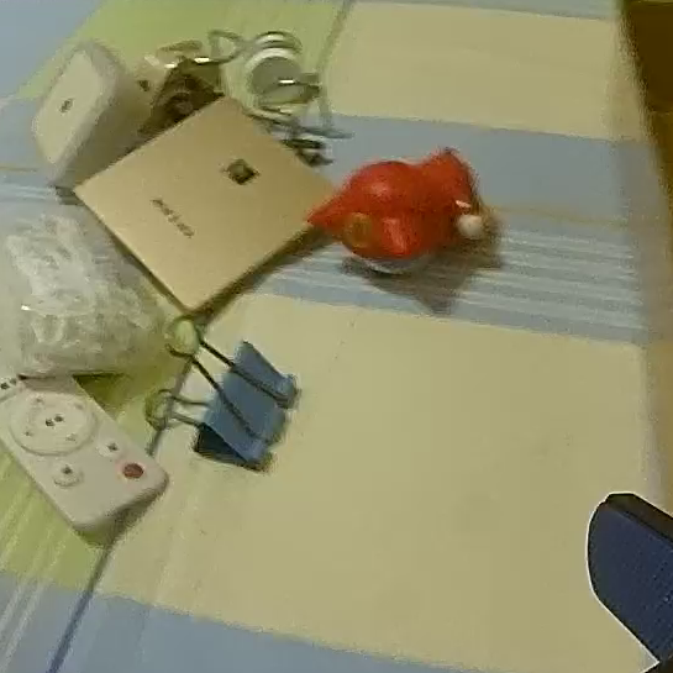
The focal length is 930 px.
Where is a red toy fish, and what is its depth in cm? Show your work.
Position in the image: (399, 210)
Edge pixels: (324, 234), (476, 190)
Apparent size = sqrt((476 - 324)**2 + (234 - 190)**2) = 158 px
Physical size ~ 6.6 cm
Distance = focal length * physical size / apparent size = 930 * 6.6 / 158 = 38.8 cm
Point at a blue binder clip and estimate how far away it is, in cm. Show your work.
Position in the image: (245, 401)
Edge pixels: (202, 454), (243, 343)
Apparent size = sqrt((243 - 202)**2 + (454 - 343)**2) = 118 px
Physical size ~ 4.3 cm
Distance = focal length * physical size / apparent size = 930 * 4.3 / 118 = 33.9 cm
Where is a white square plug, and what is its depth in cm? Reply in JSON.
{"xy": [78, 111], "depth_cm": 43.2}
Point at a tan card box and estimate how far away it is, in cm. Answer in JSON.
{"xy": [208, 204], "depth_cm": 39.8}
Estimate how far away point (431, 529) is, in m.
0.284
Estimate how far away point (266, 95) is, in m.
0.504
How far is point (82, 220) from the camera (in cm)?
38.9
